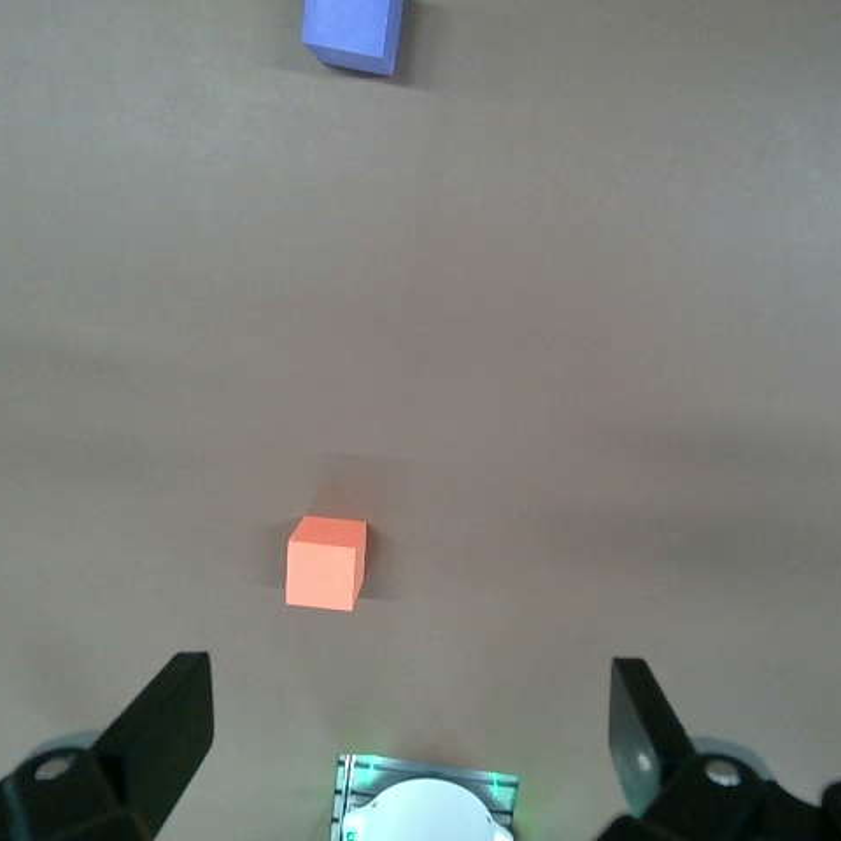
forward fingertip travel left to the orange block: 0.42 meters
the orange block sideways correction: left by 0.10 meters
